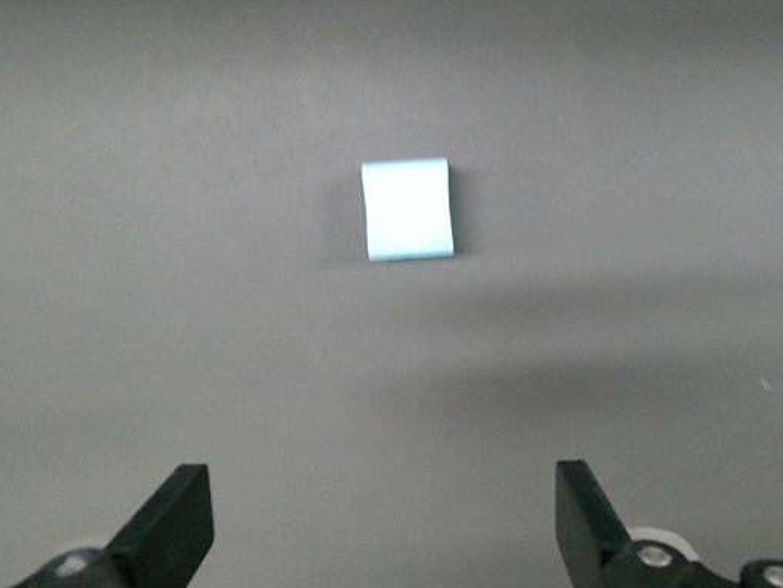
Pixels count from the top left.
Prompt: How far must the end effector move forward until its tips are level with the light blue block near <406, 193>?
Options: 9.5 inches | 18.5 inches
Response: 9.5 inches

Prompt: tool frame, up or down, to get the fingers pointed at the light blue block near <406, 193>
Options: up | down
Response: up

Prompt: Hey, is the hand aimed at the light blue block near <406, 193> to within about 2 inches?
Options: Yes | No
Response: No

